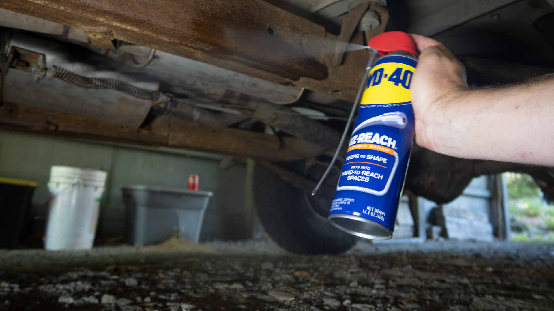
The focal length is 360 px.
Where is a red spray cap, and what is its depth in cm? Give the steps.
Location: (393, 42)
Edges: (368, 42), (415, 43)
Apparent size = sqrt((415 - 368)^2 + (43 - 42)^2) = 47 px
Actual size: about 6.5 cm
Depth = focal length * actual size / apparent size = 360 * 6.5 / 47 = 49.8 cm
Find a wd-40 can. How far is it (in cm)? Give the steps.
Location: (379, 143)
Edges: (360, 236), (400, 31)
Apparent size = sqrt((400 - 360)^2 + (236 - 31)^2) = 209 px
Actual size: about 26.0 cm
Depth = focal length * actual size / apparent size = 360 * 26.0 / 209 = 44.8 cm
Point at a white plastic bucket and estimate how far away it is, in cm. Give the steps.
Location: (73, 207)
Edges: (66, 248), (81, 168)
Apparent size = sqrt((81 - 66)^2 + (248 - 168)^2) = 81 px
Actual size: about 34.0 cm
Depth = focal length * actual size / apparent size = 360 * 34.0 / 81 = 151.1 cm
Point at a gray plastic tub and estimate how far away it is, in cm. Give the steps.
Location: (162, 214)
Edges: (125, 216), (205, 208)
Apparent size = sqrt((205 - 125)^2 + (216 - 208)^2) = 80 px
Actual size: about 40.4 cm
Depth = focal length * actual size / apparent size = 360 * 40.4 / 80 = 181.8 cm
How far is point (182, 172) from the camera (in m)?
2.468
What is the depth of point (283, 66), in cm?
59.0
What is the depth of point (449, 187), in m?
1.173
